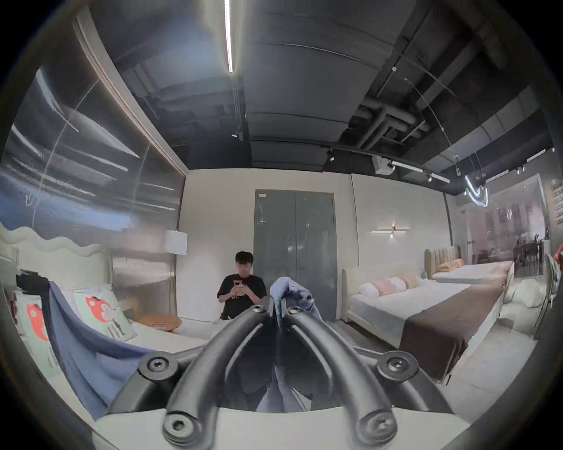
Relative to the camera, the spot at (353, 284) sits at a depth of 2.55 m.
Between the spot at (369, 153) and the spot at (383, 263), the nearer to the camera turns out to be the spot at (369, 153).
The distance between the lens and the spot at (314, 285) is 2.74 m.
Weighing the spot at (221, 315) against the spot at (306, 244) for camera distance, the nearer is the spot at (221, 315).
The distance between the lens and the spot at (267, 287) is 2.65 m.
